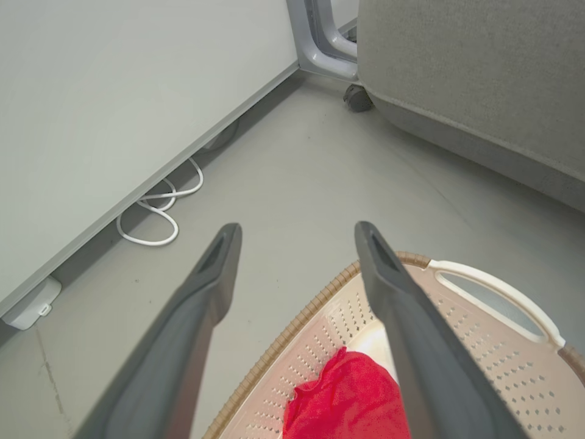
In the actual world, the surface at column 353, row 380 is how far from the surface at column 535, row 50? Estimated: 15.8 inches.
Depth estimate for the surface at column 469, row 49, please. Roughly 12.7 inches from the viewpoint.
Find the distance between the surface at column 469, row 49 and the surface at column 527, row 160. It's about 6.3 inches.
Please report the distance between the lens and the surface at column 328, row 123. Maybe 25.5 inches.
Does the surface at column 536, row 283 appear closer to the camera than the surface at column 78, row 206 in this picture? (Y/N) Y
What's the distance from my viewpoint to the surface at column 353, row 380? It's about 13.7 inches away.
